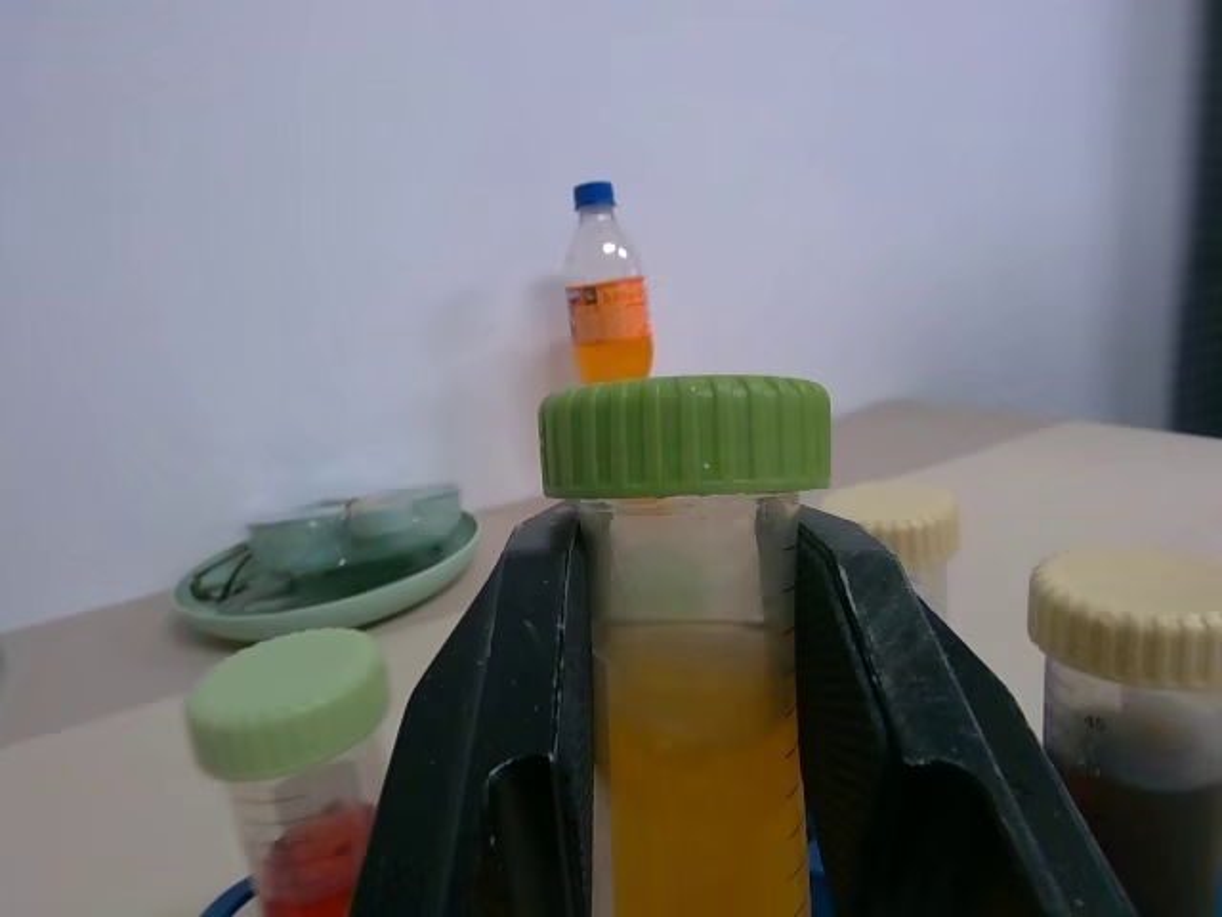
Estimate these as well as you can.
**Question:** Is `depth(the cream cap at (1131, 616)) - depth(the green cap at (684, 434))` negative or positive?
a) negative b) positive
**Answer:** b) positive

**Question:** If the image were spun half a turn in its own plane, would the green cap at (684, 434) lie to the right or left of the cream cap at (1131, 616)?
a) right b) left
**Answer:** a) right

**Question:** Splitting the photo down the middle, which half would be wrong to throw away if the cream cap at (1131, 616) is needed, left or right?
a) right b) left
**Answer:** a) right

